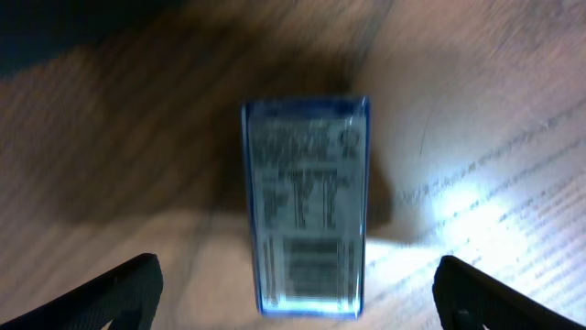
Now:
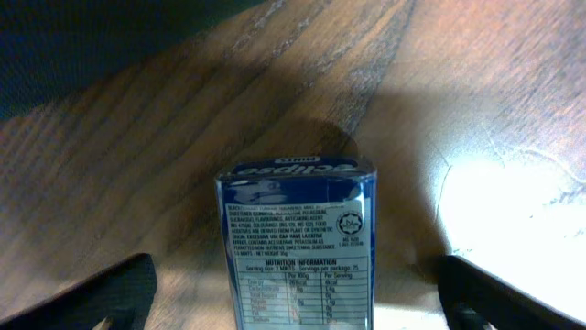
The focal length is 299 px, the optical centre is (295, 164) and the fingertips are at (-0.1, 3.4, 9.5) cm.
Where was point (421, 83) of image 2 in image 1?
[410, 35]
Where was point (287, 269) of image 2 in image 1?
[296, 179]
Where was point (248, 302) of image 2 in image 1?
[262, 209]
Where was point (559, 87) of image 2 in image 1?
[523, 40]
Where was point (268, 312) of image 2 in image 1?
[278, 217]
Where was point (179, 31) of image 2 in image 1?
out of view
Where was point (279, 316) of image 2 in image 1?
[287, 222]
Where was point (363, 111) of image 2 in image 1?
[361, 58]
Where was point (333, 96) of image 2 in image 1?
[335, 47]
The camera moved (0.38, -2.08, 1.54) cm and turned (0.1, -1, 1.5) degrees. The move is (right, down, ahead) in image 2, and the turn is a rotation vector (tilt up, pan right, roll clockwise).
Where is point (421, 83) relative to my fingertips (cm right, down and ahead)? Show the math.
Match in image 1: (410, 35)
Lens distortion: small
Corrected for the turn = (410, 35) rotated by (-0.1, 1, -1.5) degrees = (412, 32)
Shift in y = 32 - 83 = -51 px
Pixels from centre = 32 - 164 = -132 px
Depth = (focal length * move down - pixels from centre * move ahead) / shift = (299 * (-2.08) - (-132) * 1.54) / (-51) = (-621.92 - (-203.28)) / (-51) = -418.64 / (-51) = 8.2 cm
Right of the camera = (x - centre x) * depth / focal length = (421 - 295) * 8.2 / 299 = 3.5 cm
Down from the camera = (y - centre y) * depth / focal length = (83 - 164) * 8.2 / 299 = -2.2 cm
Offset = (right, down, depth) - fingertips = (3.5, -2.2, 8.2) - (-0.1, 3.4, 9.5) = (3.6, -5.6, -1.3) cm
If I closed now, would that point be between the fingertips? no
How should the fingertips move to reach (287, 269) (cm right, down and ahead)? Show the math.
Match in image 1: (296, 179)
Lens distortion: small
Corrected for the turn = (296, 179) rotated by (-0.1, 1, -1.5) degrees = (302, 179)
Shift in y = 179 - 269 = -90 px
Pixels from centre = 179 - 164 = 15 px
Depth = (focal length * move down - pixels from centre * move ahead) / shift = (299 * (-2.08) - 15 * 1.54) / (-90) = (-621.92 - 23.1) / (-90) = -645.02 / (-90) = 7.2 cm
Right of the camera = (x - centre x) * depth / focal length = (287 - 295) * 7.2 / 299 = -0.2 cm
Down from the camera = (y - centre y) * depth / focal length = (269 - 164) * 7.2 / 299 = 2.5 cm
Offset = (right, down, depth) - fingertips = (-0.2, 2.5, 7.2) - (-0.1, 3.4, 9.5) = (-0.1, -0.9, -2.3) cm
If I closed now, would that point be between the fingertips? maybe
